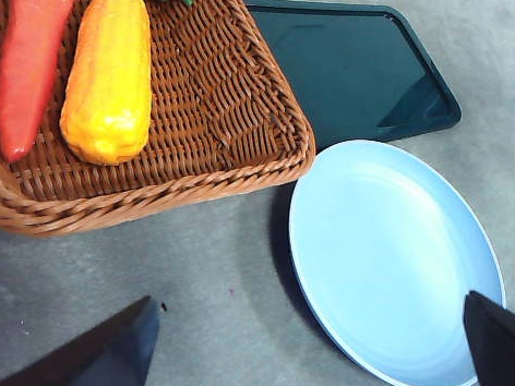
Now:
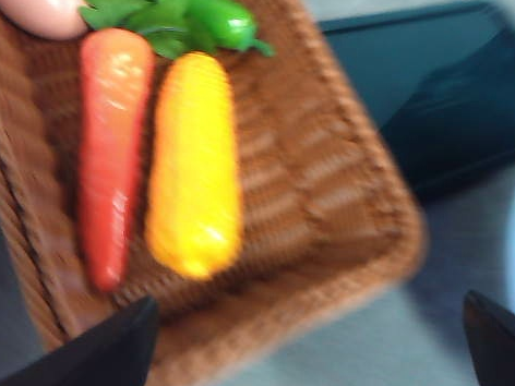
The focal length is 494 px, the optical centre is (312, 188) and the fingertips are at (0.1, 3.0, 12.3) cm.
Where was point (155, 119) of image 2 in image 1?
[77, 30]
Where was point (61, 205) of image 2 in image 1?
out of view
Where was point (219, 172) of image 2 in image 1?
[134, 71]
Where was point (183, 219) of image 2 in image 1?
[98, 101]
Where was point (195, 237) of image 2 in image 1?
[107, 117]
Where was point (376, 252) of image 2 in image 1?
[274, 158]
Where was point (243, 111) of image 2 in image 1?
[163, 51]
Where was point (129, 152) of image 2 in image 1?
[49, 51]
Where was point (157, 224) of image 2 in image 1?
[72, 107]
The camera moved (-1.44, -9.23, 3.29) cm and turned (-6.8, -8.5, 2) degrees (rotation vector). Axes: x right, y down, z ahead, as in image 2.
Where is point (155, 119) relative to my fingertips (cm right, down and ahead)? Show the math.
Same point in image 1: (77, 30)
Lens distortion: small
Corrected for the turn = (77, 30) rotated by (6.8, 8.5, -2) degrees = (147, -19)
Parallax in y = -19 - 119 = -138 px
Pixels from centre = -19 - 188 = -207 px
Depth = (focal length * move down - pixels from centre * move ahead) / parallax = (494 * (-9.23) - (-207) * 3.29) / (-138) = (-4559.62 - (-681.03)) / (-138) = -3878.59 / (-138) = 28.1 cm
Right of the camera = (x - centre x) * depth / focal length = (155 - 312) * 28.1 / 494 = -8.9 cm
Down from the camera = (y - centre y) * depth / focal length = (119 - 188) * 28.1 / 494 = -3.9 cm
From the fingertips = (right, down, depth) - fingertips = (-8.9, -3.9, 28.1) - (0.1, 3.0, 12.3) = (-9.0, -6.9, 15.8) cm
Between the fingers? no
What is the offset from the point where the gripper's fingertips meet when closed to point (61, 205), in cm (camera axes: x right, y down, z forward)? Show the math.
Same point in image 1: out of view, so can't triangulate
Depth by eye ≈ 25.2 cm
Right of the camera = (x - centre x) * depth / focal length = (61 - 312) * 25.2 / 494 = -12.8 cm
Down from the camera = (y - centre y) * depth / focal length = (205 - 188) * 25.2 / 494 = 0.9 cm
From the fingertips = (right, down, depth) - fingertips = (-12.8, 0.9, 25.2) - (0.1, 3.0, 12.3) = (-12.9, -2.1, 12.9) cm
Between the fingers? no
